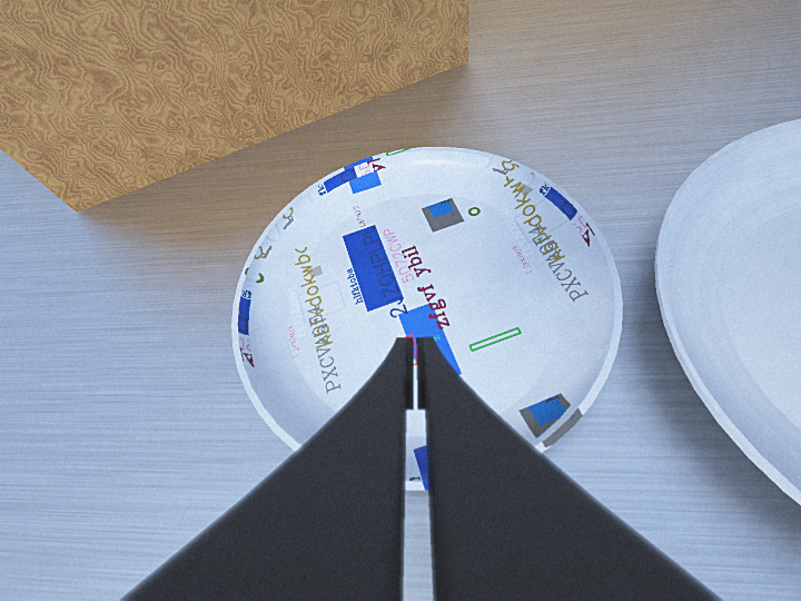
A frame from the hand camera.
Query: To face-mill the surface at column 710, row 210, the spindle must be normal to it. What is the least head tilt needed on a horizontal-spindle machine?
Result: about 64 deg
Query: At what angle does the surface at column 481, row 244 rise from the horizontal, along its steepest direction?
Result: about 0 deg
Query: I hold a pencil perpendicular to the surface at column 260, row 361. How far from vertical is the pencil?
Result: about 35 deg
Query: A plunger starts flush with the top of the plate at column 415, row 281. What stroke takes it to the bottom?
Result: about 1.7 cm
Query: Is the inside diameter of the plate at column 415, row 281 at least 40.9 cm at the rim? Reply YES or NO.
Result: NO
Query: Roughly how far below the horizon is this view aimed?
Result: about 60 deg
